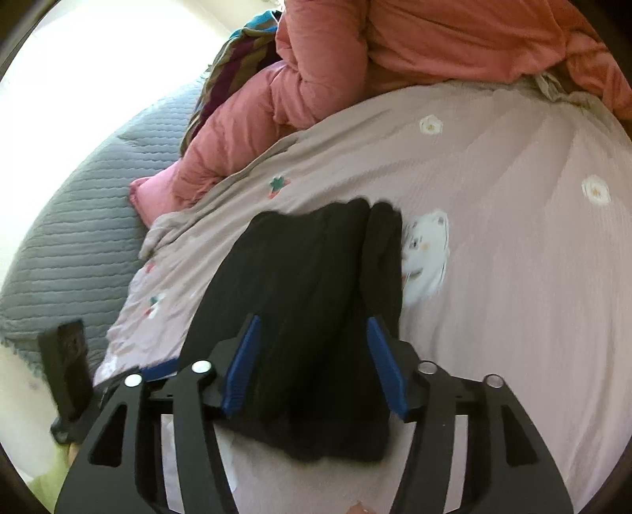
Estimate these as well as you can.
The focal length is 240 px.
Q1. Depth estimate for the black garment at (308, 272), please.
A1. 0.194 metres

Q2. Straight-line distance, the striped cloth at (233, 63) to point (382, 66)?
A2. 0.362 metres

